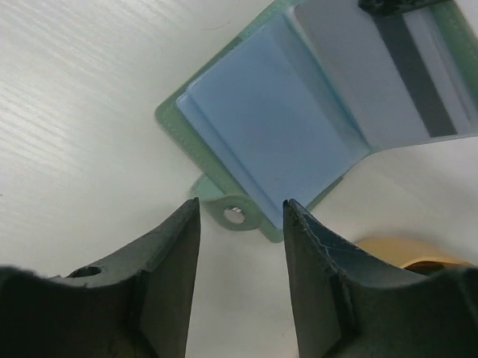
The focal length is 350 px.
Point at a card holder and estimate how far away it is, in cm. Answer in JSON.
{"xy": [282, 114], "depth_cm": 18.4}
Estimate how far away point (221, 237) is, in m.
0.194
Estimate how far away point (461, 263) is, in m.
0.212
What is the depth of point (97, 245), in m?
0.171
